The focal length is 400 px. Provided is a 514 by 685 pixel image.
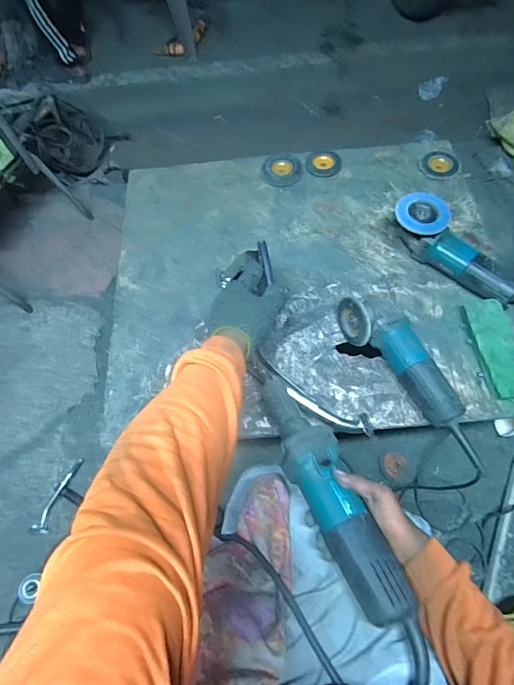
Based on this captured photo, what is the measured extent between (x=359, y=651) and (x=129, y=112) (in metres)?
2.040

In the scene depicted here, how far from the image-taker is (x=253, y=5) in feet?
6.628

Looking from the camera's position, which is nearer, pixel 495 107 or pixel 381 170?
pixel 381 170

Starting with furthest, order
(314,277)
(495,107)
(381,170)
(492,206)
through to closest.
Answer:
(495,107), (492,206), (381,170), (314,277)

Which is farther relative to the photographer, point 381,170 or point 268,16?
point 268,16

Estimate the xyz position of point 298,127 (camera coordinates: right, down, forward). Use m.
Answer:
(0.183, -0.959, 1.765)

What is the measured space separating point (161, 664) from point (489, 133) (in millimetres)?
1653

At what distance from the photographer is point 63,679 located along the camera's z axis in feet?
0.601

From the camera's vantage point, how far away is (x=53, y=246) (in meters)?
1.328

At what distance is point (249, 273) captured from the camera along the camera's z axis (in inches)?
22.76

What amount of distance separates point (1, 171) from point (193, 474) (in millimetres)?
1169

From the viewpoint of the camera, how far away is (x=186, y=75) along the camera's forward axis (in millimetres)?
1833

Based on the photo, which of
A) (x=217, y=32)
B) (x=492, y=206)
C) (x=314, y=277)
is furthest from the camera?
(x=217, y=32)

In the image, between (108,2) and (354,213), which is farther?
(108,2)

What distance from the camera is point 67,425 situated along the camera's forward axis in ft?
3.631

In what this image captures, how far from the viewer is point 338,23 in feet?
6.609

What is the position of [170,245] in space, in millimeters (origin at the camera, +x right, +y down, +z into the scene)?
(-186, -209, 852)

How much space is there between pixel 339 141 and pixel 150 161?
0.821 meters

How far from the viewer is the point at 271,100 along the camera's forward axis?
1806 millimetres

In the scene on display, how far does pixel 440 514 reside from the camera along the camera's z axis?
3.091 ft

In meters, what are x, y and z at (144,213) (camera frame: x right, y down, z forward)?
(-0.255, -0.290, 0.894)

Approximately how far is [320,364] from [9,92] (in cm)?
173.6

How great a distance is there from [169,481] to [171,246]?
2.122 ft
